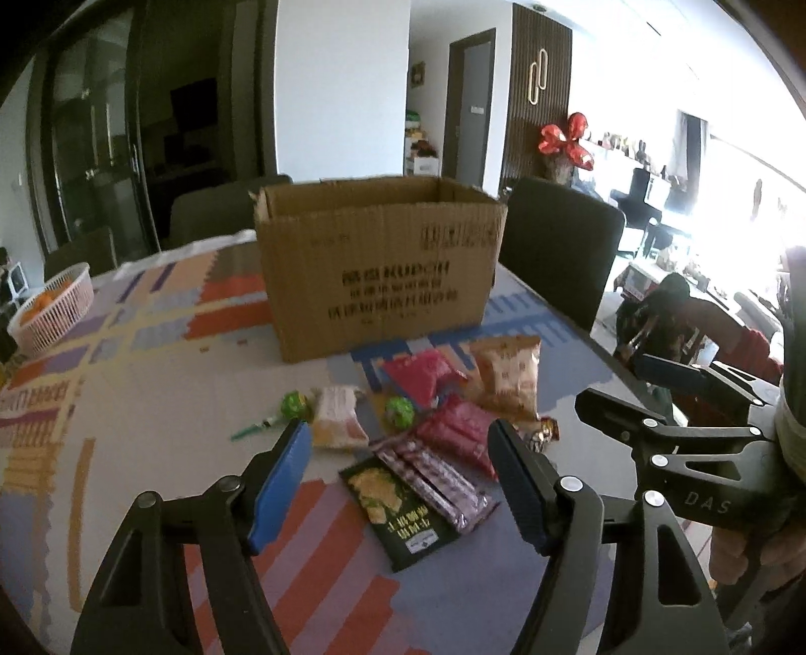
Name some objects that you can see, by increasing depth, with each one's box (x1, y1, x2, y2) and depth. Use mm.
- dark green snack packet: [340, 457, 459, 572]; 174 mm
- pink snack packet: [416, 394, 497, 480]; 233 mm
- green lollipop: [385, 397, 415, 430]; 238 mm
- green lollipop: [280, 390, 310, 420]; 239 mm
- brown cardboard box: [255, 177, 507, 362]; 254 mm
- brown snack bag: [469, 335, 541, 422]; 254 mm
- pink snack packet: [382, 349, 467, 411]; 261 mm
- dark chair: [170, 175, 291, 247]; 674 mm
- dark chair: [499, 178, 625, 332]; 686 mm
- red balloon: [568, 112, 588, 141]; 1878 mm
- red balloon: [566, 142, 593, 171]; 1885 mm
- red balloon: [539, 124, 567, 154]; 1929 mm

